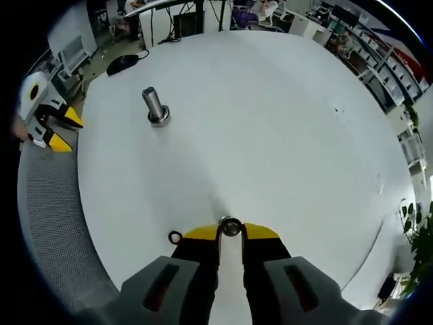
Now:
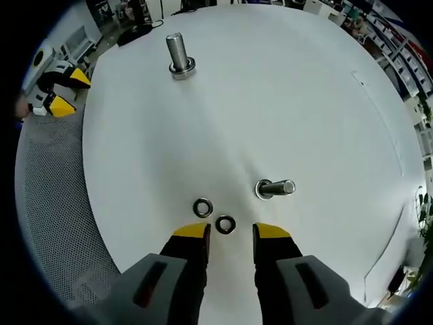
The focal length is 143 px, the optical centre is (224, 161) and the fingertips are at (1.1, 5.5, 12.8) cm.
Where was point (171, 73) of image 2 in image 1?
[149, 121]
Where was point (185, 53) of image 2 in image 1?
[159, 105]
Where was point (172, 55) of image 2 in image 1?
[148, 106]
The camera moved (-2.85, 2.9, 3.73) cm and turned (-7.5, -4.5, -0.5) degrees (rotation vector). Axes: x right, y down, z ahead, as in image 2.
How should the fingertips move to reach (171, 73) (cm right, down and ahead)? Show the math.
Match in image 1: (149, 121)
Lens distortion: too large to triangulate
Depth by eye ~ 15.7 cm
Right of the camera ~ -7.2 cm
Down from the camera ~ -11.9 cm
Offset = (right, down, depth) - fingertips = (-7.2, -11.9, 15.7) - (1.1, 5.5, 12.8) = (-8.3, -17.4, 2.9) cm
Would the fingertips close on that exact spot? no
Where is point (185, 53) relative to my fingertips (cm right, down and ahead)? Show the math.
Match in image 1: (159, 105)
Lens distortion: too large to triangulate
Depth by eye ~ 13.6 cm
Right of the camera ~ -4.9 cm
Down from the camera ~ -13.5 cm
Offset = (right, down, depth) - fingertips = (-4.9, -13.5, 13.6) - (1.1, 5.5, 12.8) = (-6.0, -19.0, 0.8) cm
Would the fingertips close on that exact spot? no
